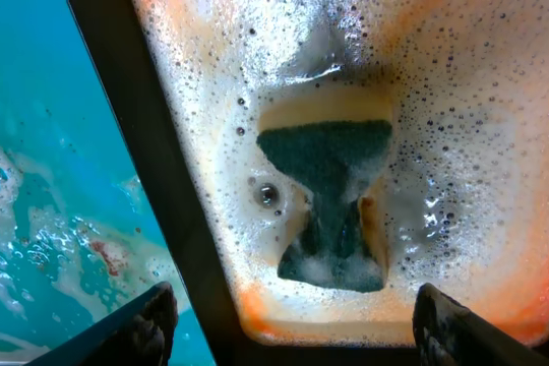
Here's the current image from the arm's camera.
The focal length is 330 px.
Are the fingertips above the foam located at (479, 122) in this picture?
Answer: no
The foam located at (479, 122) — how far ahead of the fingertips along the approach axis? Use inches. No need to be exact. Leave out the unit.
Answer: 2
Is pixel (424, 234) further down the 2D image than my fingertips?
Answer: no
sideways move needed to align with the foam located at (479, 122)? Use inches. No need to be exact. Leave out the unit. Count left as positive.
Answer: -3
